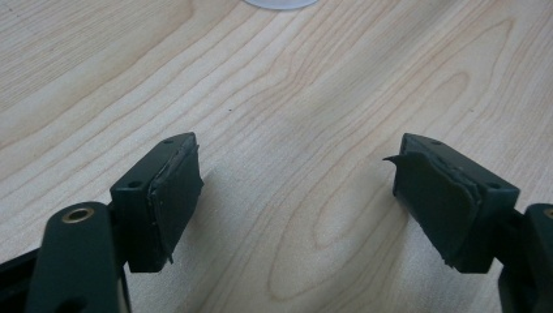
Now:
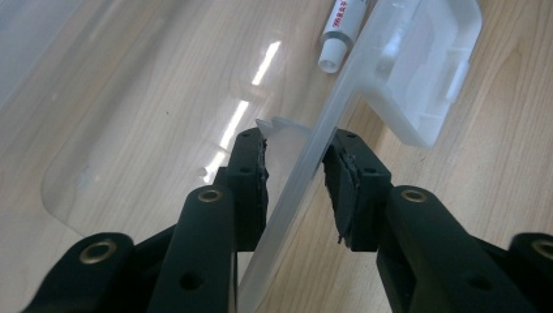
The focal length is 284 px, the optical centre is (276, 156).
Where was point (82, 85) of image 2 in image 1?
out of view
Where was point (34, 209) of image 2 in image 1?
out of view
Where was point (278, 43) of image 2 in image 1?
out of view
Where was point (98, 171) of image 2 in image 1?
out of view
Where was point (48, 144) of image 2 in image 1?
out of view
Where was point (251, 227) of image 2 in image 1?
on the gripper
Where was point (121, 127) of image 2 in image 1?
out of view
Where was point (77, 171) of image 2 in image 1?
out of view
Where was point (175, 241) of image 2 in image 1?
on the gripper
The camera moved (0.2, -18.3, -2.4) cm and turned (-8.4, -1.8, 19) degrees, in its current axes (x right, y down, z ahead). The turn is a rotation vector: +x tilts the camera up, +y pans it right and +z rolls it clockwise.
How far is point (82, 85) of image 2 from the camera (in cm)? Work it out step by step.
Match in image 1: out of view, so can't triangulate
Depth ≈ 21.3 cm
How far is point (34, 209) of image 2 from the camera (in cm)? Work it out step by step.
Match in image 1: out of view, so can't triangulate
Depth ≈ 19.2 cm
